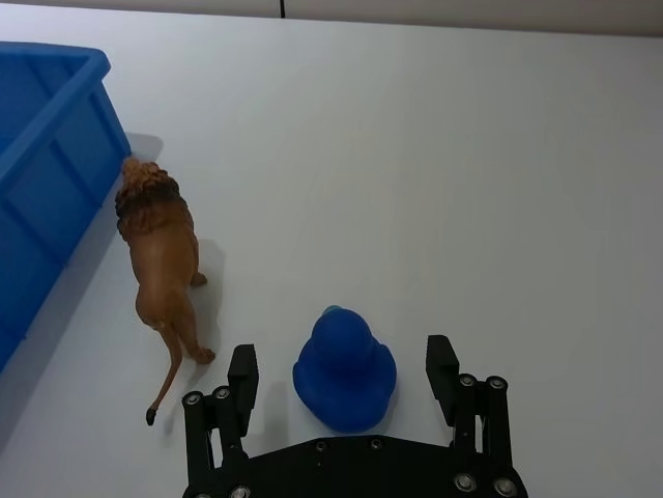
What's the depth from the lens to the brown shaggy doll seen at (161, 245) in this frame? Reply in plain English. Measured from the camera, the brown shaggy doll seen at (161, 245) is 190 mm away.
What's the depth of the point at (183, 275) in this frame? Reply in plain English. Measured from the camera, the point at (183, 275) is 194 mm away.
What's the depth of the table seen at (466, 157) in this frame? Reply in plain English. Measured from the camera, the table seen at (466, 157) is 302 mm away.
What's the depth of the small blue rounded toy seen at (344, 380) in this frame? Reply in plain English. Measured from the camera, the small blue rounded toy seen at (344, 380) is 169 mm away.
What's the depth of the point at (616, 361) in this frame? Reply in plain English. Measured from the camera, the point at (616, 361) is 210 mm away.
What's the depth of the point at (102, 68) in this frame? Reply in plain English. Measured from the camera, the point at (102, 68) is 248 mm away.
